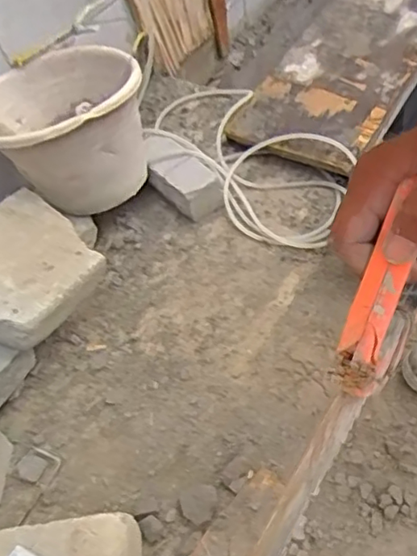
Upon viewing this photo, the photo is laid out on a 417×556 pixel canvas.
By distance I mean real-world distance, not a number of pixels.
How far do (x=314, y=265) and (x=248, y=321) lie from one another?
175 millimetres

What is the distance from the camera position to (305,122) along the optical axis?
4.155ft

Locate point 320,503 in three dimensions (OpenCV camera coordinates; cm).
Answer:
(16.2, 32.9, 78.0)

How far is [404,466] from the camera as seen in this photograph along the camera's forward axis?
79.1 centimetres

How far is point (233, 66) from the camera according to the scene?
1.819 metres

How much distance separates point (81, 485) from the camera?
890 mm

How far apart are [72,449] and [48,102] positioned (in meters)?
0.681

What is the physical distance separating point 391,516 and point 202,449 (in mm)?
309

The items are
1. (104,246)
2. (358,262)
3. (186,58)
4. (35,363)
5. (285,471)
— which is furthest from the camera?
(186,58)

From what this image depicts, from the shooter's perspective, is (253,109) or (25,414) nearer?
(25,414)

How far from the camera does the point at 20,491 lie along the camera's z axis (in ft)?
2.976

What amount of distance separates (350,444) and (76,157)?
673 mm

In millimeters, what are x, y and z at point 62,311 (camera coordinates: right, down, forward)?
(-228, 58, 963)

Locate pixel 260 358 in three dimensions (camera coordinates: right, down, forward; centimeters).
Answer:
(9.2, 14.2, 97.2)

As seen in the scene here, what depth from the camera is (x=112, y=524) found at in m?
0.772

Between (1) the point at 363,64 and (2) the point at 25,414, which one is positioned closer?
(2) the point at 25,414

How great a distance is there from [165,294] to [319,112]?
544 millimetres

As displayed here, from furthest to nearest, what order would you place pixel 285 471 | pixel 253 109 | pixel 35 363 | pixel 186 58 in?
1. pixel 186 58
2. pixel 253 109
3. pixel 35 363
4. pixel 285 471

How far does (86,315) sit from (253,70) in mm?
1178

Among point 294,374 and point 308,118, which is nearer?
point 294,374

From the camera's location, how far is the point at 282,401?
36.16 inches

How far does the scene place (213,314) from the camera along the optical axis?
1050 millimetres

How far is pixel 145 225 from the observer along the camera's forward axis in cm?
122.7
